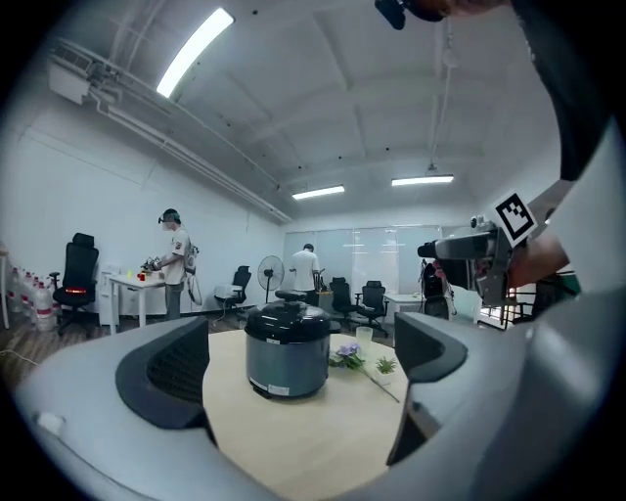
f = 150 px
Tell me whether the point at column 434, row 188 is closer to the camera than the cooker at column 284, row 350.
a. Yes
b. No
b. No

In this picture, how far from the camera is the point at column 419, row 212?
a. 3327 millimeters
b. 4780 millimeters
a. 3327 millimeters

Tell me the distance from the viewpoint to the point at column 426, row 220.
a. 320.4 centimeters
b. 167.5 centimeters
a. 320.4 centimeters

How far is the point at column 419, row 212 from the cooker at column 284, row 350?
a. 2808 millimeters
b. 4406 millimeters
b. 4406 millimeters

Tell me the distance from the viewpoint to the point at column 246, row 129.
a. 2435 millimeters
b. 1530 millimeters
a. 2435 millimeters

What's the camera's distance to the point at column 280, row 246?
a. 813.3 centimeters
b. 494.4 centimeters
b. 494.4 centimeters

